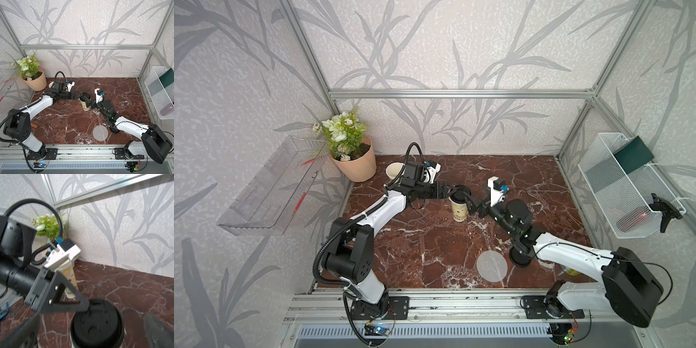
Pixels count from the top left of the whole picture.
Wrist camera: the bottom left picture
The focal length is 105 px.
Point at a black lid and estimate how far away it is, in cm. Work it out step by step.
Position in the image: (97, 325)
Edges: (70, 324), (122, 324)
Size in the image = 122 - 70 = 52 px
Actual size ~ 8.6 cm
Distance from the camera = focal length * actual size / size in the image = 105 * 8.6 / 52 = 17.4 cm
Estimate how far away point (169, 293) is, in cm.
39.4
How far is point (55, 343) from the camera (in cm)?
33.5
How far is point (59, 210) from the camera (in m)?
0.74
